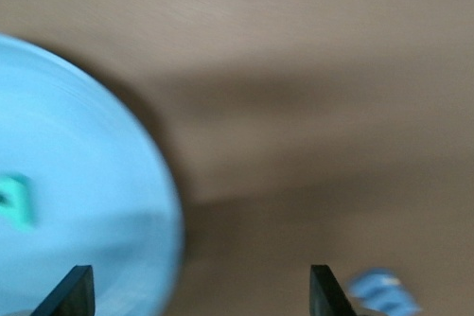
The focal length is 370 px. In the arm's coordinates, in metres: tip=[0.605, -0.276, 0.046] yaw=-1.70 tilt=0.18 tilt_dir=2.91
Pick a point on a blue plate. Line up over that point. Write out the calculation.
Blue plate: pixel (45, 180)
Where the gripper would land: (209, 218)
Error right in the image ≈ -0.089 m
Error up in the image ≈ 0.028 m
Image right, in the arm's axes = (cos(yaw), sin(yaw)) = (cos(-1.70), sin(-1.70)) = (-0.129, -0.992)
Image up, in the arm's axes = (-sin(yaw), cos(yaw)) = (0.992, -0.129)
Move = error right × image right + error up × image up = -0.089 × (-0.129, -0.992) + 0.028 × (0.992, -0.129) = (0.039, 0.085) m
Goal = tip + move = (0.605, -0.276) + (0.039, 0.085) = (0.644, -0.191) m
Length of the move = √(0.039² + 0.085²) = 0.094 m
Lined up before the move (within 0.02 m)? 0.094 ≥ 0.02, so no
